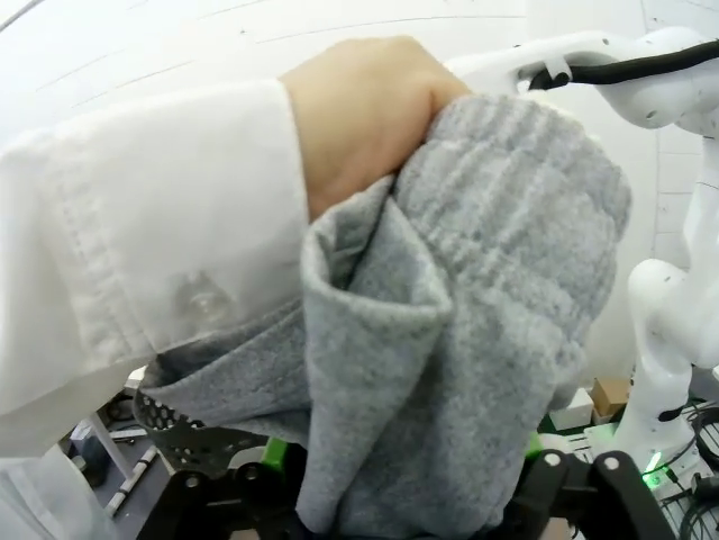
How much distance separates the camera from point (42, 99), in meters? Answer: 1.571 m.
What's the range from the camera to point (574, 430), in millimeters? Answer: 1438 mm.
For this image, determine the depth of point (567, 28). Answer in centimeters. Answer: 134.5 cm.
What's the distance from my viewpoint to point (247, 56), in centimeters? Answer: 149.9 cm.
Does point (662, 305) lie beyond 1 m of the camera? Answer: Nope.
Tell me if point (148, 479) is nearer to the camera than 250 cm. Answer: Yep.
